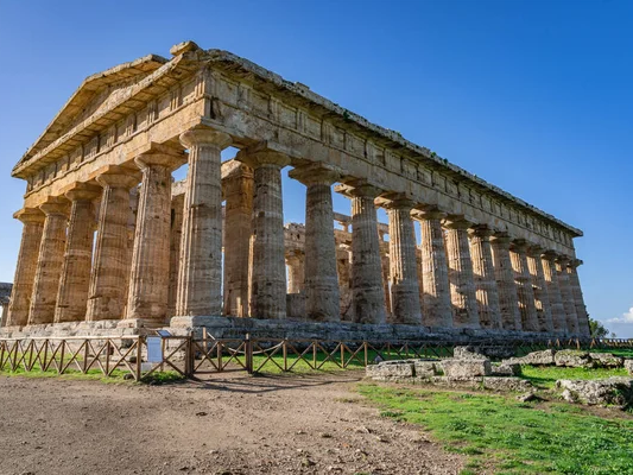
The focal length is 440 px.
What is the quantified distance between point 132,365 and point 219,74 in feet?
36.8

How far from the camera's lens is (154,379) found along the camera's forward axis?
1037cm

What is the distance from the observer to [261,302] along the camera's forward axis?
17111 mm

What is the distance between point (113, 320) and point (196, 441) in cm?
1416

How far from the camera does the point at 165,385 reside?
10168 mm

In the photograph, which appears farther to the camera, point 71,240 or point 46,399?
point 71,240

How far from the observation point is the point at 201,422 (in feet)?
22.2

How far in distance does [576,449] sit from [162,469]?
4779mm

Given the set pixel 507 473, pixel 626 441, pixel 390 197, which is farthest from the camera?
pixel 390 197

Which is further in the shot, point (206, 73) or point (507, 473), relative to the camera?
point (206, 73)

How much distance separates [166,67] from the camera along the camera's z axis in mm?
17011

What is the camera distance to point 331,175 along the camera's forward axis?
66.9ft

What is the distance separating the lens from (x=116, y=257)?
65.4 feet

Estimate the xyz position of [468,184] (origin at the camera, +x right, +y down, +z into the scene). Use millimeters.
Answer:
(10241, -3558, 29779)

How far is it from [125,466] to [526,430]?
517 cm

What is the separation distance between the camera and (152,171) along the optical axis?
1857 centimetres

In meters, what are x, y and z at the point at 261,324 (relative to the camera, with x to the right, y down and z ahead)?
(-1.98, 3.17, 15.93)

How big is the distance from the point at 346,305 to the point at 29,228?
2272cm

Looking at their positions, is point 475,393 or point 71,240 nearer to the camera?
point 475,393

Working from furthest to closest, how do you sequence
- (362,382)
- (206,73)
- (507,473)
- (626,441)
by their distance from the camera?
(206,73), (362,382), (626,441), (507,473)

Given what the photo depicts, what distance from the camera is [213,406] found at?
26.0 ft

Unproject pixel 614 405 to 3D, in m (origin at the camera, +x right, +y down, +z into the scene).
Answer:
(5.36, 3.02, 7.99)

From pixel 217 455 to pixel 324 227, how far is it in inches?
593
